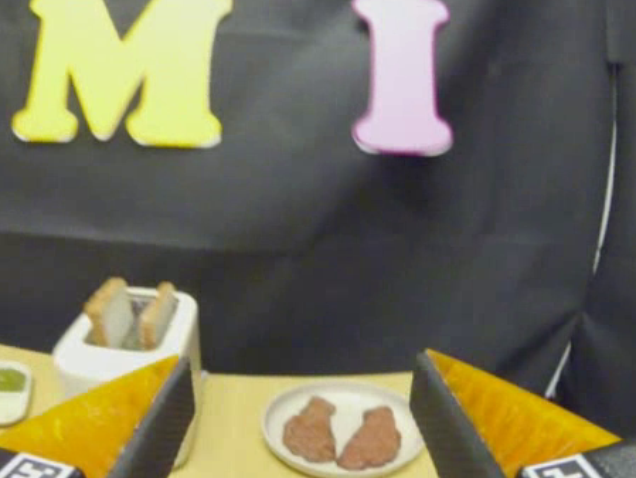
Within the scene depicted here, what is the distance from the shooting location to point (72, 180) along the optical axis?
0.645 m

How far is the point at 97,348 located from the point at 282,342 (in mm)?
414

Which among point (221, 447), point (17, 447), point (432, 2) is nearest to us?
point (17, 447)

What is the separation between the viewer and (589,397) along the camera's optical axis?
0.777m

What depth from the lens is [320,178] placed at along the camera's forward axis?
705 millimetres

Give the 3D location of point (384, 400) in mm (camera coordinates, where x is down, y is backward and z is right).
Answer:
(239, -556, 87)

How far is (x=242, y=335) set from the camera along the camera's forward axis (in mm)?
747

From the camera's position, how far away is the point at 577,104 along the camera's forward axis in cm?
73.8

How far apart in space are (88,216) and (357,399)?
505 millimetres

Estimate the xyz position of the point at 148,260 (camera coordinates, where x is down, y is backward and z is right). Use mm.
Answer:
(43, -690, -268)

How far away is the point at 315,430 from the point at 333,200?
394 millimetres

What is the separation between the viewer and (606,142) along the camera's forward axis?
757 mm

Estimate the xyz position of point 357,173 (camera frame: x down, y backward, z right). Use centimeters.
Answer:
(-11.6, -71.3, 6.3)

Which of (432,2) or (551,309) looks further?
(551,309)

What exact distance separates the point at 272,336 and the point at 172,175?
0.344 metres

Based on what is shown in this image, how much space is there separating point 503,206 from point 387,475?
54.8 centimetres

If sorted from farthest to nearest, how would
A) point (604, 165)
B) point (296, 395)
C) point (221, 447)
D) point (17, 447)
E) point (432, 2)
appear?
1. point (604, 165)
2. point (432, 2)
3. point (296, 395)
4. point (221, 447)
5. point (17, 447)

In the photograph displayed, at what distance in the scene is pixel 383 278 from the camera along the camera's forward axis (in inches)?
30.03

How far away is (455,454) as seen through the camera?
10.2cm

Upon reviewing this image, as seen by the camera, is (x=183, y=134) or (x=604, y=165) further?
(x=604, y=165)

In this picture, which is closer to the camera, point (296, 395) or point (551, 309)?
point (296, 395)

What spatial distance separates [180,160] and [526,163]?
59.3cm

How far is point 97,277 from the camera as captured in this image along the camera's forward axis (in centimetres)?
67.9
